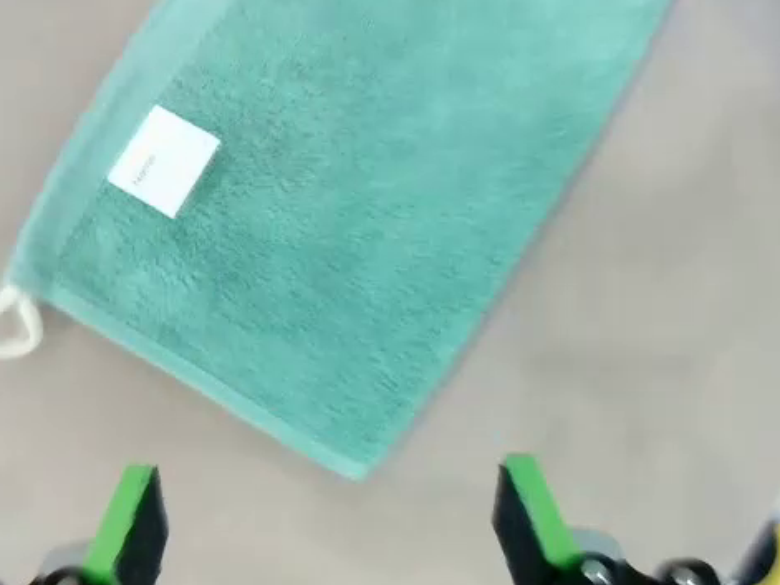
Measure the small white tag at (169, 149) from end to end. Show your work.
True span ≈ 3.3 cm
Edge pixels: (139, 199), (187, 122)
Apparent span = sqrt((187 - 139)^2 + (199 - 122)^2) = 91 px
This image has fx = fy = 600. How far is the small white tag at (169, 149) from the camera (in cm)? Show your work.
Distance from the camera = focal length * true span / apparent span = 600 * 3.3 / 91 = 21.8 cm
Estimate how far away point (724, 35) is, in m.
0.23
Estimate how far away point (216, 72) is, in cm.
20.7
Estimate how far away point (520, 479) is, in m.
0.12
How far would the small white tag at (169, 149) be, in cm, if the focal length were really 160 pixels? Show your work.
Distance from the camera = focal length * true span / apparent span = 160 * 3.3 / 91 = 5.8 cm
